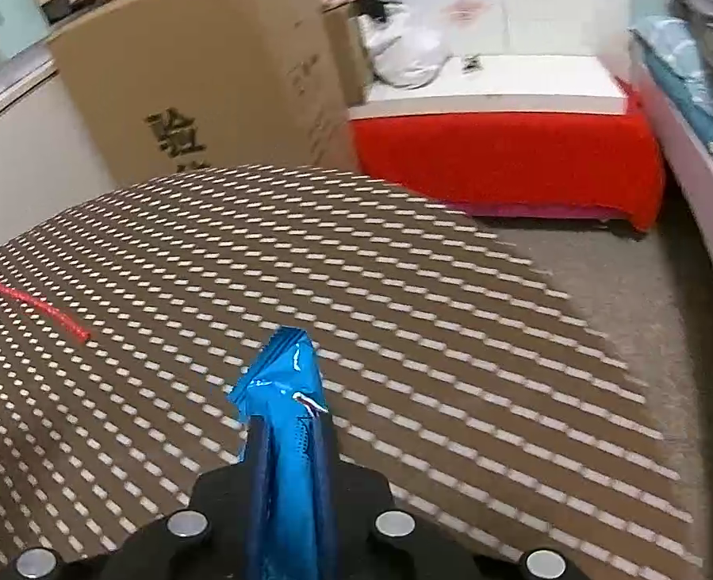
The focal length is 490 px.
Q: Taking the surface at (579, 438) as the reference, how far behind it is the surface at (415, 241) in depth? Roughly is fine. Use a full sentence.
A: In this image, the surface at (415, 241) is behind the surface at (579, 438) by roughly 9 cm.
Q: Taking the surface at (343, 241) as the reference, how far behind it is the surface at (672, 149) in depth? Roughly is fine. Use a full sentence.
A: In this image, the surface at (672, 149) is behind the surface at (343, 241) by roughly 70 cm.
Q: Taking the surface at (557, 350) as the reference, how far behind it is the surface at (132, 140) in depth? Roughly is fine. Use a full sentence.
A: In this image, the surface at (132, 140) is behind the surface at (557, 350) by roughly 70 cm.
